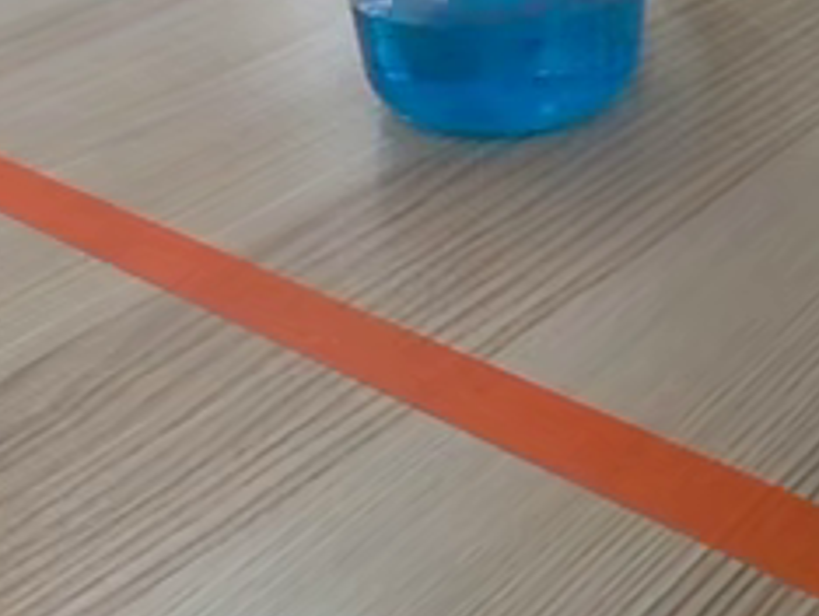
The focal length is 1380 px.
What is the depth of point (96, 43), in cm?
46.9
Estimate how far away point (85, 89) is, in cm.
43.5
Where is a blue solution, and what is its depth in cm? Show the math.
Pixel: (512, 36)
Endpoints: (362, 36), (638, 36)
Apparent size = 638 - 362 = 276 px
Actual size: about 7.2 cm
Depth = focal length * actual size / apparent size = 1380 * 7.2 / 276 = 36.0 cm
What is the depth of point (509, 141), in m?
0.367
